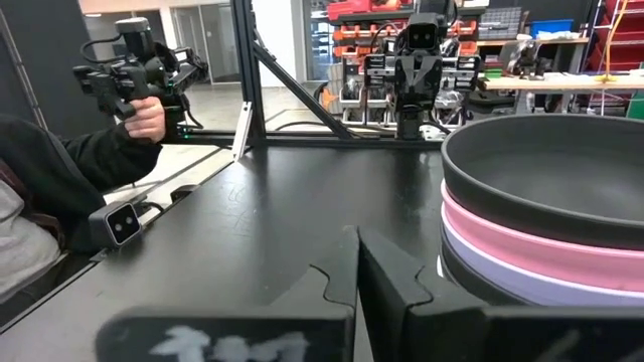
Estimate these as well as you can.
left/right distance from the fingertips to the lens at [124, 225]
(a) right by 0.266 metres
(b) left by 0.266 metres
(b) left by 0.266 metres
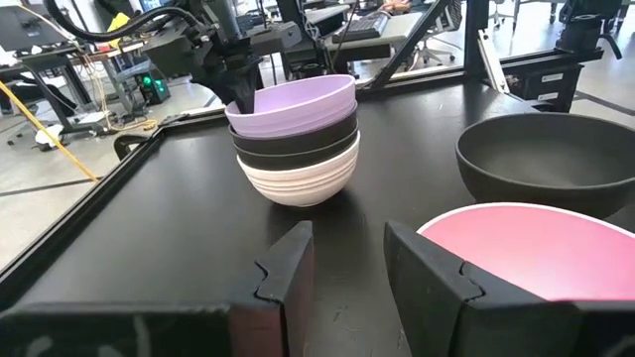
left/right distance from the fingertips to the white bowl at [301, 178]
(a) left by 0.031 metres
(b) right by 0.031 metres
(a) left by 0.031 metres
